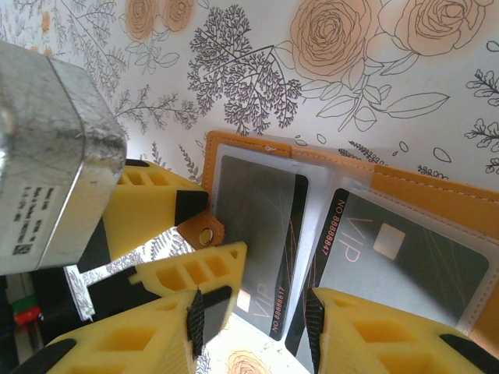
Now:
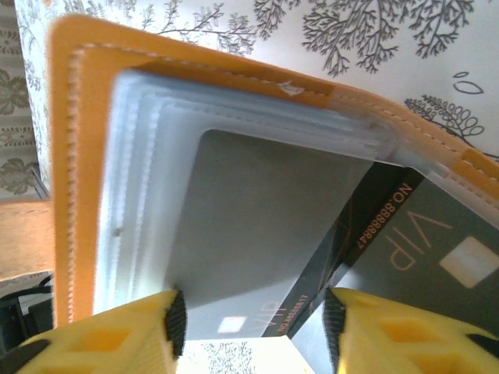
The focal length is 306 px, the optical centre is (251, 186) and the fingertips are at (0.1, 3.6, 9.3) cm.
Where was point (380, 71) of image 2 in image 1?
[264, 134]
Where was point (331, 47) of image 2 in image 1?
[239, 121]
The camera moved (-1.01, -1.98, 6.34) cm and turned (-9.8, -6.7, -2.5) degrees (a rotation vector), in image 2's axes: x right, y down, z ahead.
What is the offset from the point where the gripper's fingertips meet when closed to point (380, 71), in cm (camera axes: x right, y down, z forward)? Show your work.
Match in image 1: (264, 134)
Lens distortion: small
Without the rotation = (264, 134) rotated by (9.8, 6.7, 2.5) degrees = (305, 78)
Parallax in x = 305 − 380 = -75 px
Pixels from centre = 305 − 251 = 54 px
Depth = (focal length × move right − pixels from centre × move ahead) / parallax = (306 × (-1.01) − 54 × 6.34) / (-75) = (-309.06 − 342.36) / (-75) = -651.42 / (-75) = 8.7 cm
Right of the camera = (x − centre x) × depth / focal length = (380 − 251) × 8.7 / 306 = 3.7 cm
Down from the camera = (y − centre y) × depth / focal length = (71 − 186) × 8.7 / 306 = -3.3 cm
From the fingertips = (right, down, depth) − fingertips = (3.7, -3.3, 8.7) − (0.1, 3.6, 9.3) = (3.6, -6.9, -0.6) cm
Would closing now pinch that exact spot? no
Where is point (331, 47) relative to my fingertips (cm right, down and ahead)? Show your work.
Match in image 1: (239, 121)
Lens distortion: small
Without the rotation = (239, 121) rotated by (9.8, 6.7, 2.5) degrees = (279, 64)
Parallax in x = 279 − 331 = -52 px
Pixels from centre = 279 − 251 = 28 px
Depth = (focal length × move right − pixels from centre × move ahead) / parallax = (306 × (-1.01) − 28 × 6.34) / (-52) = (-309.06 − 177.52) / (-52) = -486.58 / (-52) = 9.4 cm
Right of the camera = (x − centre x) × depth / focal length = (331 − 251) × 9.4 / 306 = 2.5 cm
Down from the camera = (y − centre y) × depth / focal length = (47 − 186) × 9.4 / 306 = -4.3 cm
From the fingertips = (right, down, depth) − fingertips = (2.5, -4.3, 9.4) − (0.1, 3.6, 9.3) = (2.4, -7.9, 0.1) cm
Would closing now pinch that exact spot? no
